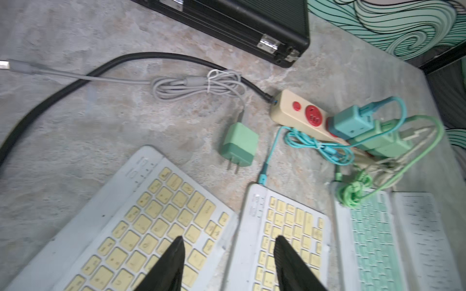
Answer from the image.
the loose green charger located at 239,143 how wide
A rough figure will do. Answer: About 46 millimetres.
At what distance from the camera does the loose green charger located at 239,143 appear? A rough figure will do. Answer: About 214 millimetres.
